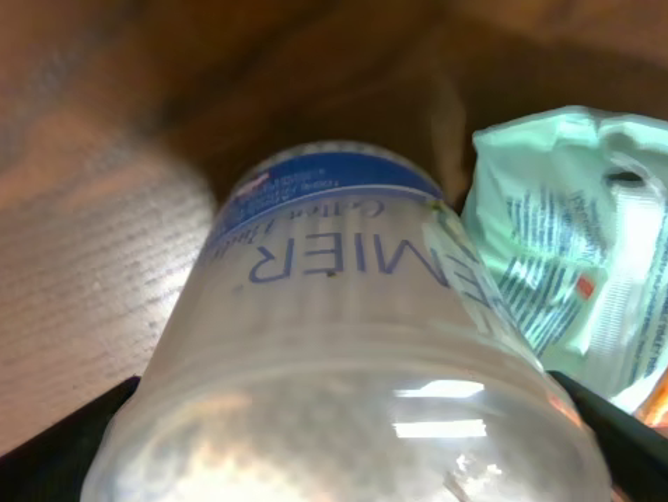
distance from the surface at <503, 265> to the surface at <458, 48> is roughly six centimetres
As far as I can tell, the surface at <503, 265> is fourteen centimetres from the camera.
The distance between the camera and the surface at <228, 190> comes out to thirteen centimetres.
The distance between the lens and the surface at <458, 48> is twelve centimetres.
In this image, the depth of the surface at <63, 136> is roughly twelve centimetres.
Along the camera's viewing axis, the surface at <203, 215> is thirteen centimetres out.
